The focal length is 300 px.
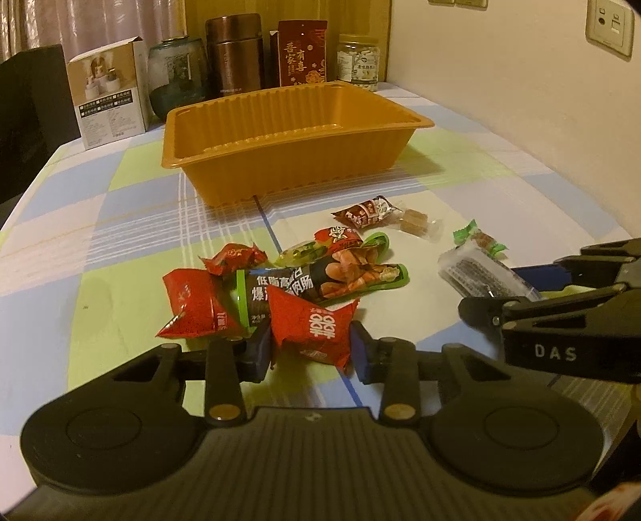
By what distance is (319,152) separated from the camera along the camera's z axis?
264 mm

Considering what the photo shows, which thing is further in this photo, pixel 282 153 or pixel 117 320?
pixel 282 153

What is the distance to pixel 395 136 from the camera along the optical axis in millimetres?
279

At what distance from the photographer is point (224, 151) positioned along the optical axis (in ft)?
0.720

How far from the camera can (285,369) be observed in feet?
0.519

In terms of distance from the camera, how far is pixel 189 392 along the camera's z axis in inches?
5.61

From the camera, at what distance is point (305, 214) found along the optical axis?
264mm

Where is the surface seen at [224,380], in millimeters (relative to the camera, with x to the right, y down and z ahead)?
(-24, 35, 74)

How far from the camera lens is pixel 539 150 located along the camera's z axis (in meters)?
0.386

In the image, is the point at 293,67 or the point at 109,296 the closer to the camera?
the point at 109,296

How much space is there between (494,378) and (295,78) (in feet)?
2.033

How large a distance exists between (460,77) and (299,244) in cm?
54.5

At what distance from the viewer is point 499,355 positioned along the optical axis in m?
0.155

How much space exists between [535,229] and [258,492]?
330 mm

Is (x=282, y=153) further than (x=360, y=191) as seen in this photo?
No

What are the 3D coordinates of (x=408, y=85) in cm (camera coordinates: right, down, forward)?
(24.2, -42.4, 64.5)

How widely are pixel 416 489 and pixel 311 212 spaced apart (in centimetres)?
24.3

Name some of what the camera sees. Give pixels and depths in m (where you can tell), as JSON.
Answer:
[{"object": "green-ended sausage packet", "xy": [321, 281], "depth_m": 0.181}, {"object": "red candy", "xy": [317, 325], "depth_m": 0.146}, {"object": "orange tray", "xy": [289, 132]}, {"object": "checked tablecloth", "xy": [120, 225], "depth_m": 0.258}, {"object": "white box", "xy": [108, 92], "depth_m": 0.376}, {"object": "brown canister", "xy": [234, 54], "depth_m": 0.458}]
